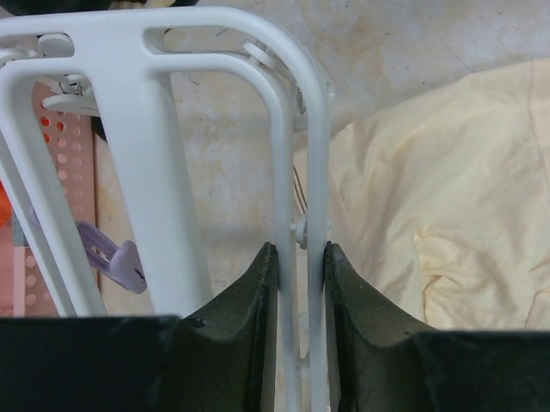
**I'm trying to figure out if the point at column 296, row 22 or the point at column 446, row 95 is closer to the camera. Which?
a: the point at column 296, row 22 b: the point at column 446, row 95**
b

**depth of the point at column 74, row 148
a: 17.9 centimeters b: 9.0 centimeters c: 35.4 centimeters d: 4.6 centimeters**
c

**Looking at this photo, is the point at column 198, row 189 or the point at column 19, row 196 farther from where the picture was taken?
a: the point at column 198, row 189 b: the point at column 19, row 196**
a

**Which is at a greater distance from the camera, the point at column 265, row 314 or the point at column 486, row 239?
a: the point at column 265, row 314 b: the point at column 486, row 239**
b

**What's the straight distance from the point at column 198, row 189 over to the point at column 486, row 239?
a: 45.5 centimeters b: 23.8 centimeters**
b

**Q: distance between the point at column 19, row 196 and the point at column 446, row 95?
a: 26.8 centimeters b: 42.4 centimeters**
a

